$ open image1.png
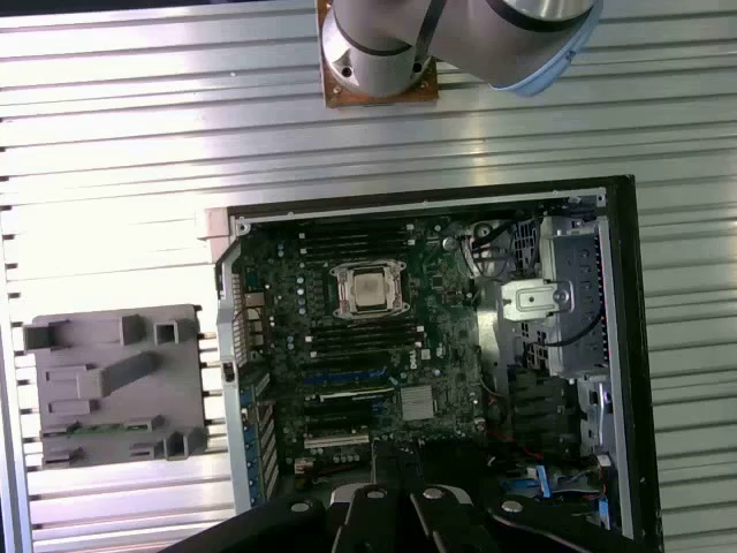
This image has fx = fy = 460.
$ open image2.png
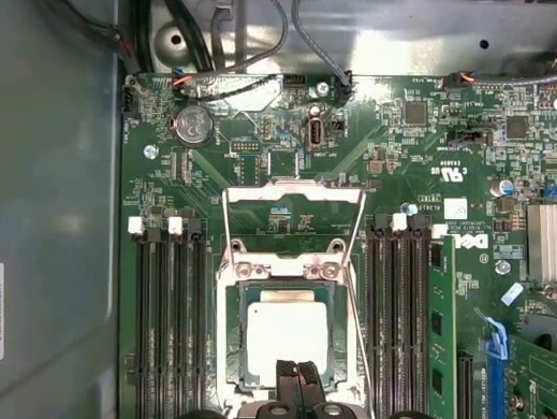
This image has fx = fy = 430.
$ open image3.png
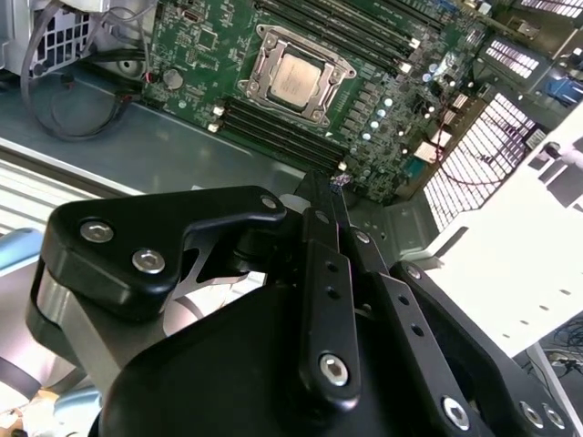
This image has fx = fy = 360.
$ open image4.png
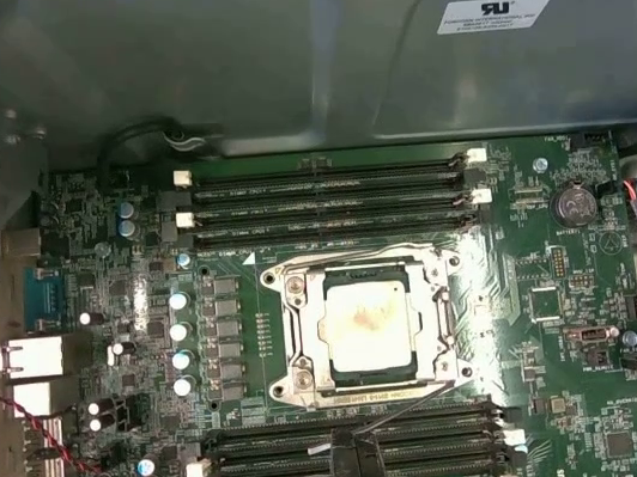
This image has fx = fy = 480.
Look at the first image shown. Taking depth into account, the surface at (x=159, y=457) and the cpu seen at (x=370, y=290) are thirty-six centimetres apart.
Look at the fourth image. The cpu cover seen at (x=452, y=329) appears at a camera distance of twenty-three centimetres.
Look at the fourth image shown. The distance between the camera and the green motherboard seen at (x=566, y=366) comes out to twenty-four centimetres.
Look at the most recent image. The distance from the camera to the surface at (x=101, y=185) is twenty-three centimetres.
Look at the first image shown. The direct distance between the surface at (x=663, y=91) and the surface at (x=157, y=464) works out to eighty-five centimetres.
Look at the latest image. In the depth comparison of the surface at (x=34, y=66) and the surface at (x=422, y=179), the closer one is the surface at (x=34, y=66).
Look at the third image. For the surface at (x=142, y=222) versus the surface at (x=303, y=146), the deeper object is the surface at (x=303, y=146).
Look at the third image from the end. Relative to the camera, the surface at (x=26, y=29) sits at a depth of fourteen centimetres.
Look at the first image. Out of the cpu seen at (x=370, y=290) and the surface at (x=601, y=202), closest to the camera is the surface at (x=601, y=202).
